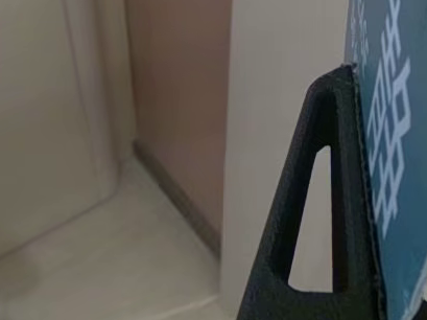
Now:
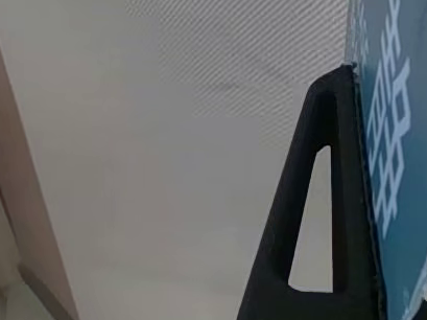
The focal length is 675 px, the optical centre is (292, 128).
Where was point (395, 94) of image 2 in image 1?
on the gripper
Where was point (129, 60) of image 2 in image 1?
out of view
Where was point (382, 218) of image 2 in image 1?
on the gripper
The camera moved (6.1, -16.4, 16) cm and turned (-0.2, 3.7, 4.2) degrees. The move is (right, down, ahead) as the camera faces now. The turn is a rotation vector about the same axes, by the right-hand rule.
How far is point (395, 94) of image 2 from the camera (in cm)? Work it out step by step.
Match in image 1: it moves with the camera, so can't triangulate
Estimated depth ~ 8.4 cm
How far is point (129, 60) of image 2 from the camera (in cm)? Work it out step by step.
Match in image 1: out of view, so can't triangulate
Estimated depth ~ 26.3 cm
